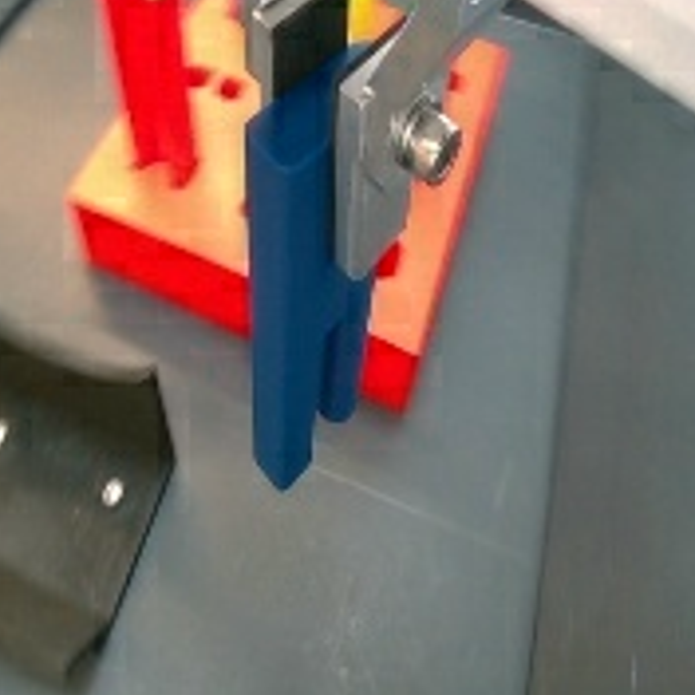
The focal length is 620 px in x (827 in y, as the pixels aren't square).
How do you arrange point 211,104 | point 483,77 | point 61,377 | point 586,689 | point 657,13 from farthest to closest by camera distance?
1. point 483,77
2. point 211,104
3. point 61,377
4. point 586,689
5. point 657,13

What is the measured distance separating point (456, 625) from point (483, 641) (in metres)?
0.015

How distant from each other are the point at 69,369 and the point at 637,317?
324 millimetres

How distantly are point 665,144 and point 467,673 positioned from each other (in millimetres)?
296

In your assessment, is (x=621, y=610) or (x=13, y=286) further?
(x=13, y=286)

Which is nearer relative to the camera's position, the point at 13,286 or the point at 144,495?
the point at 144,495

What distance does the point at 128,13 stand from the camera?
0.315 meters

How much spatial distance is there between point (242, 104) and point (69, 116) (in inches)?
6.26

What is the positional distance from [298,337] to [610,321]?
0.945ft

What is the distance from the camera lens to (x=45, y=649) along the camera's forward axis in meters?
0.271

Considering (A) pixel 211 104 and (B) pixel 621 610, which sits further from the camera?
(A) pixel 211 104

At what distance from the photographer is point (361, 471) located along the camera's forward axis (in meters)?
0.363

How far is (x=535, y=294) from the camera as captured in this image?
43.1 cm

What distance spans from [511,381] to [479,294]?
0.053 meters

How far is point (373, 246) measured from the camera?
0.471 feet

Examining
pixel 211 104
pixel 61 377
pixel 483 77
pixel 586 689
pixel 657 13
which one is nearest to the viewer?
pixel 657 13

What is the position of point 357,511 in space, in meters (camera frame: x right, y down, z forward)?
(0.005, 0.070, 0.353)

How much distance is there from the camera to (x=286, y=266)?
0.467ft

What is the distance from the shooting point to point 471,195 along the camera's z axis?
18.39 inches

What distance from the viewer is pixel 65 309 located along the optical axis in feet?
1.288

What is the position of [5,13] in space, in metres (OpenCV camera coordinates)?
(-0.301, -0.221, 0.514)

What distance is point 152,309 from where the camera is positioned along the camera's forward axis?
1.307 feet

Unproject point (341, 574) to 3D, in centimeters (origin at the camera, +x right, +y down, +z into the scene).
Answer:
(-0.4, 9.2, 33.6)
